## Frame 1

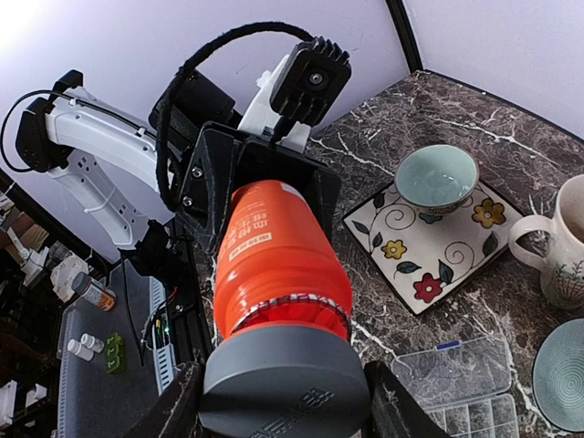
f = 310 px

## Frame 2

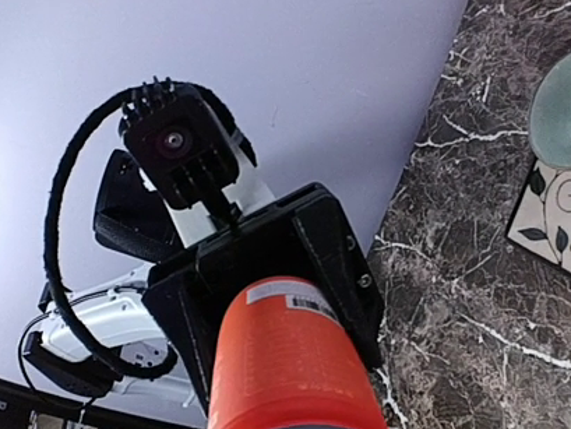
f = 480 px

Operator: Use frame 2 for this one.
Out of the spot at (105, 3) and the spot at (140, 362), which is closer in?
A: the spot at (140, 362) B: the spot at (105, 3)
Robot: A
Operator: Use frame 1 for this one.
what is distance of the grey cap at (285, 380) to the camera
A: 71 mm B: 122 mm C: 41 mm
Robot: A
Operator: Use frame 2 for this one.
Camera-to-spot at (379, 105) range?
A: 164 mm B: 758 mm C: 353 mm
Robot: B
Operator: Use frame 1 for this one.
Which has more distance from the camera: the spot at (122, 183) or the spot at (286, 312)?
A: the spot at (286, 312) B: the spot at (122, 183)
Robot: B
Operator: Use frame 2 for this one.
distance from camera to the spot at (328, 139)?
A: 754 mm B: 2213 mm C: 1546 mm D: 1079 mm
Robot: A
